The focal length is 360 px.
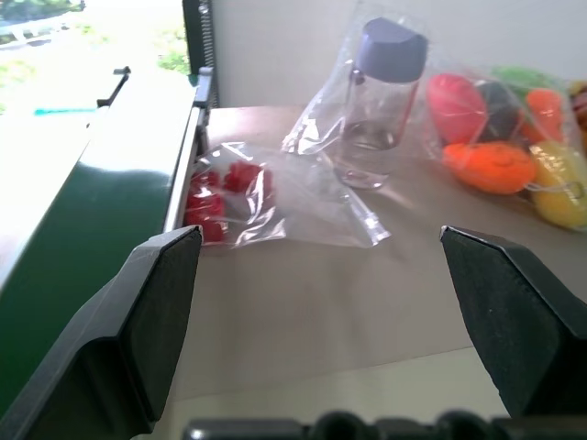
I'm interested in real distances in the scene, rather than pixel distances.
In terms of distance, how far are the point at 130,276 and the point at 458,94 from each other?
1.338 feet

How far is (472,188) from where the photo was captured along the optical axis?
40.4 cm

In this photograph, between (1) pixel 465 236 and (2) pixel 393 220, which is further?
(2) pixel 393 220

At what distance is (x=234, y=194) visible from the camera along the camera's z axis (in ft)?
1.093

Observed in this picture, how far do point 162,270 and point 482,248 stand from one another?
0.072m

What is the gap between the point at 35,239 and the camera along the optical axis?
21.4 cm

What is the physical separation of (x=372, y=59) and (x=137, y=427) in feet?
1.044

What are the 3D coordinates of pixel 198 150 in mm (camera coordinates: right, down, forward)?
(-93, -71, 356)

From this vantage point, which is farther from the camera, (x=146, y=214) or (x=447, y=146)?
(x=447, y=146)

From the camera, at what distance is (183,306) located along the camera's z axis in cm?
8.7

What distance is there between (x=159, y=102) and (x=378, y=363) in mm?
313

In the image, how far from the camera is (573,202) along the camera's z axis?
0.343 metres

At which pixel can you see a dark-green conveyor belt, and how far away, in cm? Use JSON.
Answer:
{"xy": [74, 221], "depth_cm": 22.9}

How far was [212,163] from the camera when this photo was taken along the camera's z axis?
35.0 centimetres

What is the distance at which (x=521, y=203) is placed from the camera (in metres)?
0.388

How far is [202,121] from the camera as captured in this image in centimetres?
34.8

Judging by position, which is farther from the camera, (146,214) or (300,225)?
(300,225)

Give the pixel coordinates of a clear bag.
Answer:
(276, 196)

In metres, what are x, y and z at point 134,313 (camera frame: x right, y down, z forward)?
(-0.028, 0.016, 0.063)
